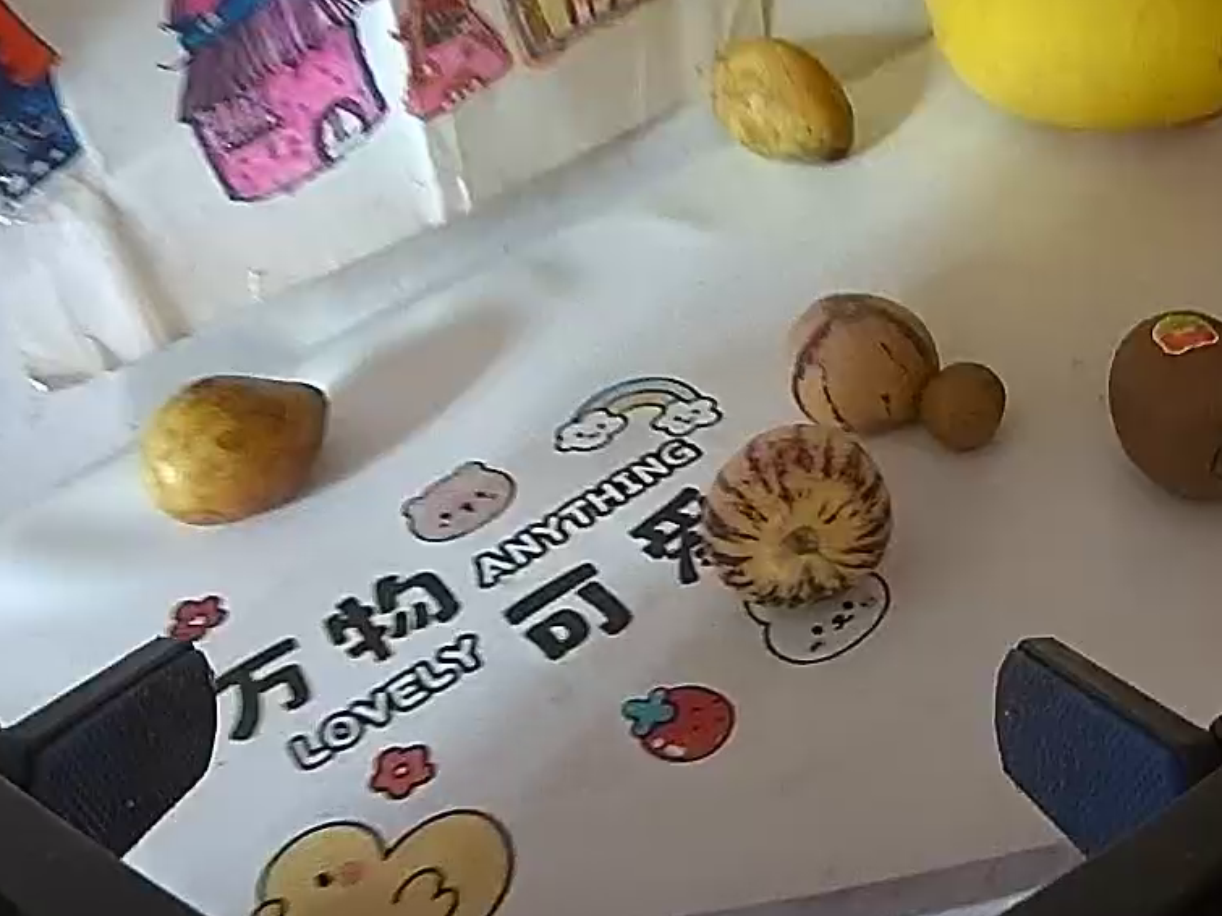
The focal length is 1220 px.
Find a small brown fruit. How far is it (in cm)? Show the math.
Pixel: (865, 356)
Edge pixels: (792, 364), (939, 364)
Span in the image = 939 − 792 = 147 px
Physical span ≈ 4.9 cm
Distance = focal length × physical span ÷ span in the image = 1220 × 4.9 ÷ 147 = 40.7 cm
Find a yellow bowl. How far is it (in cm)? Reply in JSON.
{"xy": [1117, 49], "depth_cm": 46.5}
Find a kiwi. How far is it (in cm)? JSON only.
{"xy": [1206, 421], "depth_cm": 31.9}
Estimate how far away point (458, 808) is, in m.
0.315
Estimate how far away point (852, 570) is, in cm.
32.8
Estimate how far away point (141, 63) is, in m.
0.425
